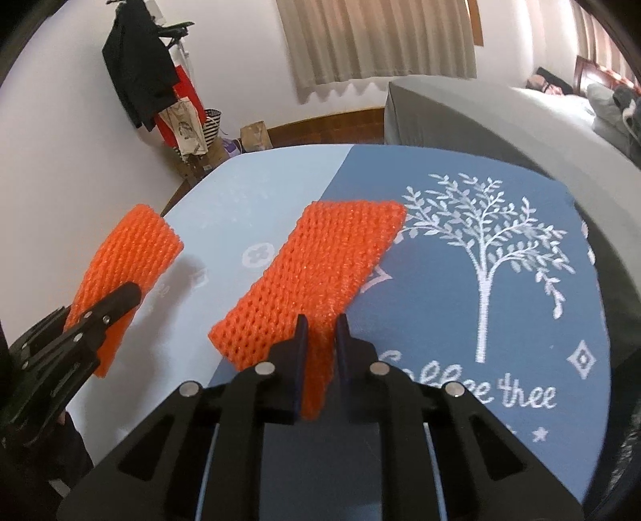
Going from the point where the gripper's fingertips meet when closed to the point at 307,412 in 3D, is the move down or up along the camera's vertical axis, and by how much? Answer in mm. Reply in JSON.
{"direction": "down", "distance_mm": 38}

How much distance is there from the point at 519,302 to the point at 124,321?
0.29 metres

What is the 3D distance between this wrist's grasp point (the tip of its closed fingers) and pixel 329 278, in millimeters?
34

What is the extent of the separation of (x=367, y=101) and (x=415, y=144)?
2.871 ft

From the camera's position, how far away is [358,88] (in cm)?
157.6

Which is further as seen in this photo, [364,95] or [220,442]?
[364,95]

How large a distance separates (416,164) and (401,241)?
142 mm

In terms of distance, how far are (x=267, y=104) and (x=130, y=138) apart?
112.4cm

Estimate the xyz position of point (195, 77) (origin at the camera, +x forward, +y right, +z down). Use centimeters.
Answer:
(134.1, -100.4, -148.1)

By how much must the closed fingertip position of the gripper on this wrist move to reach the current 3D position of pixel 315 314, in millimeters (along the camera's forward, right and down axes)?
(6, -4, -8)

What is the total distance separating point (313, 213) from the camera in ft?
0.63

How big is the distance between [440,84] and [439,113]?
0.31 meters

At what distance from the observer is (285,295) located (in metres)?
0.15

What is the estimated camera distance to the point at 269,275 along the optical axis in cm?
16.6

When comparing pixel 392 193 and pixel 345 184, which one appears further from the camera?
pixel 345 184

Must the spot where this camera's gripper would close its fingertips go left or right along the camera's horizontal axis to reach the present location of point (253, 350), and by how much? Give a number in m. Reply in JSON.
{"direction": "left", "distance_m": 0.041}

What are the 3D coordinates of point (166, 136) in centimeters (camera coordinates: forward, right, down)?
(96.4, -81.0, -65.8)

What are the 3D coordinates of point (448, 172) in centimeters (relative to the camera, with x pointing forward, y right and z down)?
(25.5, 15.4, -10.9)

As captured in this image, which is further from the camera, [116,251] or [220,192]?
[220,192]

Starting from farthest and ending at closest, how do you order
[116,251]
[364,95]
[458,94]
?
[364,95], [458,94], [116,251]

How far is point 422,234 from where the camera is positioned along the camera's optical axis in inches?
7.87

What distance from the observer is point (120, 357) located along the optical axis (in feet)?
0.57

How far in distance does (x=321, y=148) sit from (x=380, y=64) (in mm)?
1730

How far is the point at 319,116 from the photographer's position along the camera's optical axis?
1.74 metres

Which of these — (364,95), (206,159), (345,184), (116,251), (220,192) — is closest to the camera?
(116,251)

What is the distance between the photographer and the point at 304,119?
1.77 meters

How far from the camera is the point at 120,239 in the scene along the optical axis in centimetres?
13.5
